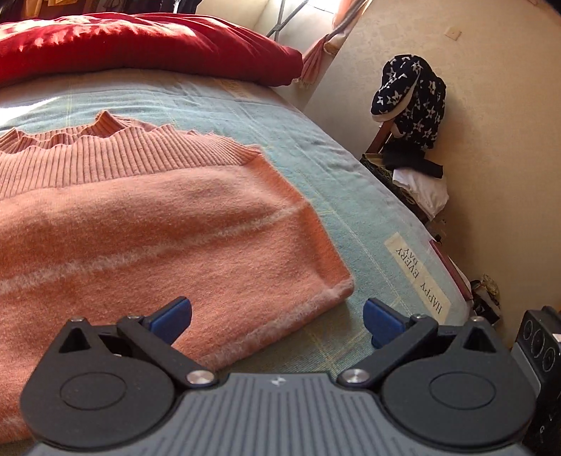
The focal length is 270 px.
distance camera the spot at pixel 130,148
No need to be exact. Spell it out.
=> nine inches
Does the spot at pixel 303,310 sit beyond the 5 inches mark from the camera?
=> yes
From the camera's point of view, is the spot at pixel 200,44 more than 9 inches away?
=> yes
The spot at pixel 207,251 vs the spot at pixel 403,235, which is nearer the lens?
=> the spot at pixel 207,251
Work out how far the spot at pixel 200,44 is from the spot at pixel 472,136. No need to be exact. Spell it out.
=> fifty-one inches
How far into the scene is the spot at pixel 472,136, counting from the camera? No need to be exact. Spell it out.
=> forty inches
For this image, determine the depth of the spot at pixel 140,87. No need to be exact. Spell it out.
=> fifteen inches
